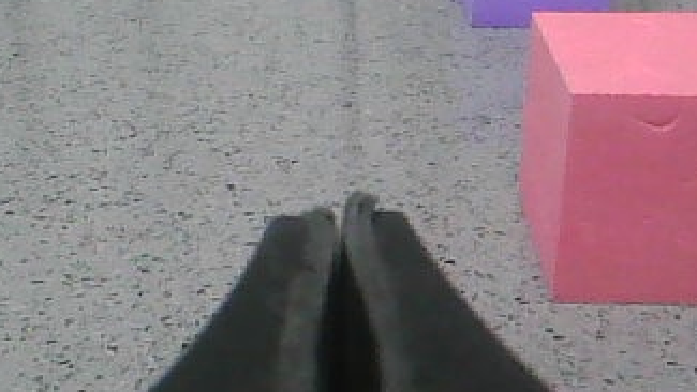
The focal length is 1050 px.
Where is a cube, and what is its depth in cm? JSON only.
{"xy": [670, 121], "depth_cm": 25.5}
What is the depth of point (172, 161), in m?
0.353
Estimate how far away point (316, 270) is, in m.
0.104
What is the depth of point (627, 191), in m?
0.263
